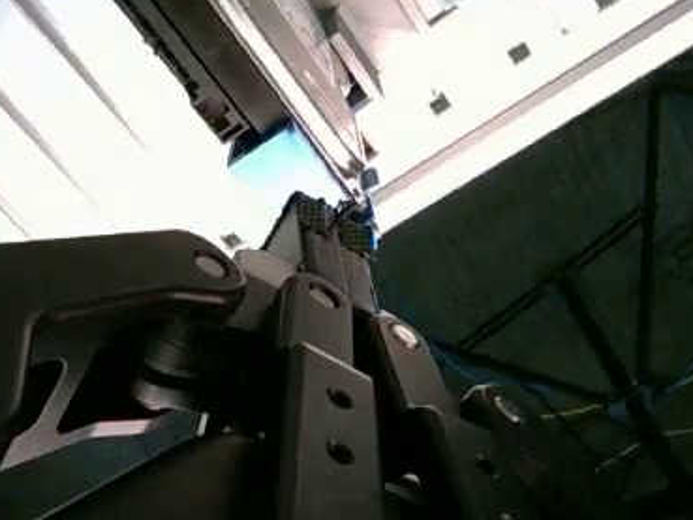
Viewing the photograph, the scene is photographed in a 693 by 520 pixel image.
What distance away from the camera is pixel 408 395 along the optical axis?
0.112m

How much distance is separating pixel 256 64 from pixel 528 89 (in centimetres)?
19.8

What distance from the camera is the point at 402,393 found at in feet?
0.366

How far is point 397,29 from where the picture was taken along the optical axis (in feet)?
1.047

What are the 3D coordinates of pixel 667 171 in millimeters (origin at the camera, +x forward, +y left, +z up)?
(1262, -517, 141)

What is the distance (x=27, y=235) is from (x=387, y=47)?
197 millimetres

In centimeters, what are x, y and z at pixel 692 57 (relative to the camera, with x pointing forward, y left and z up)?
(118.0, -51.5, 30.2)

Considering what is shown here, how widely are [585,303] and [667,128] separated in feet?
0.996

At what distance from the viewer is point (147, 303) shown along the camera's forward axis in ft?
0.319

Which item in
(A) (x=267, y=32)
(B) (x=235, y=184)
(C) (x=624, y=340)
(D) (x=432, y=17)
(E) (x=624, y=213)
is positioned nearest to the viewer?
(A) (x=267, y=32)

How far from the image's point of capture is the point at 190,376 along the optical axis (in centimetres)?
10.8

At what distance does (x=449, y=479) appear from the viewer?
9.1 centimetres

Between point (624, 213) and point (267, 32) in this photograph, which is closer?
point (267, 32)

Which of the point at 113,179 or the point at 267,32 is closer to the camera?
the point at 267,32

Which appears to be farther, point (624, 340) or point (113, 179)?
point (624, 340)

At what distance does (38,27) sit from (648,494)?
1.630 metres

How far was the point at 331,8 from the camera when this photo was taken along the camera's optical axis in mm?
312

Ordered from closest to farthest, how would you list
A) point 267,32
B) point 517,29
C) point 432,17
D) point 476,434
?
point 476,434 < point 267,32 < point 432,17 < point 517,29

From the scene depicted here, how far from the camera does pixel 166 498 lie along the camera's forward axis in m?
0.074

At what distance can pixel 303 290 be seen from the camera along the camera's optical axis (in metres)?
0.121

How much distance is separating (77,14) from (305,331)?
25.8 cm

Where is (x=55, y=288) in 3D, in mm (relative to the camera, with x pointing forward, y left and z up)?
(89, 36, -3)

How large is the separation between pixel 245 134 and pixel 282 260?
48 mm
